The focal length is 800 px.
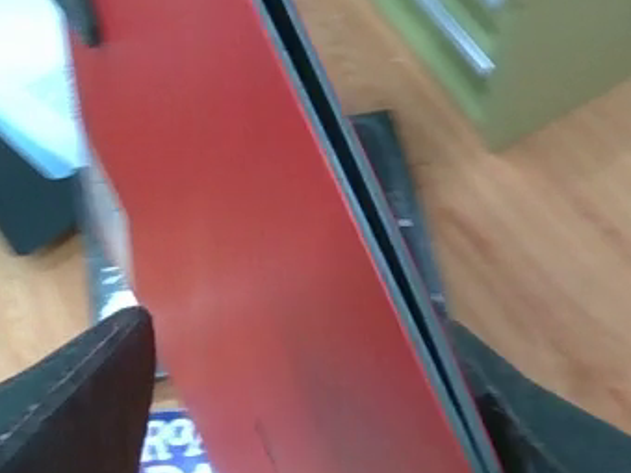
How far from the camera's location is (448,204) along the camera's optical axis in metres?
0.54

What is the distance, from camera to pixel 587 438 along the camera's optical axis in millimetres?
85

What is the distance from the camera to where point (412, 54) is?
1.978 ft

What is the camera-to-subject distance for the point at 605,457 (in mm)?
79

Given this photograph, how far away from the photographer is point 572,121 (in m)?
0.56

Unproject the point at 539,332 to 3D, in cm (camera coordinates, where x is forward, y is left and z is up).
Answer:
(49.7, -14.0, -6.0)

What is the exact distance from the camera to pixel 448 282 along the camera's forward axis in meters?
0.52

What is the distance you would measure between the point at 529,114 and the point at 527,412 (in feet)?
1.55

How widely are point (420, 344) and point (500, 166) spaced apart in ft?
1.55

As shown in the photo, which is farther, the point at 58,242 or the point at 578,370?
the point at 58,242

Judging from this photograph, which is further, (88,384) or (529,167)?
(529,167)

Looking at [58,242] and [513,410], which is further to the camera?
[58,242]

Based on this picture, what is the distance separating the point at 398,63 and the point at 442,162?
9.2 cm

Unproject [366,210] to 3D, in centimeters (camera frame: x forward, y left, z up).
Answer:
(10.1, -0.7, 0.3)

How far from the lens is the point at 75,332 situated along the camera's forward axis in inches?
20.77

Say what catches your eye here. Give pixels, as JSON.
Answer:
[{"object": "red cover", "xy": [264, 256]}]

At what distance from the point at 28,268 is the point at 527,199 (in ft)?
1.14

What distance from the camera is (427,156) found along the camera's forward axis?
1.842 feet
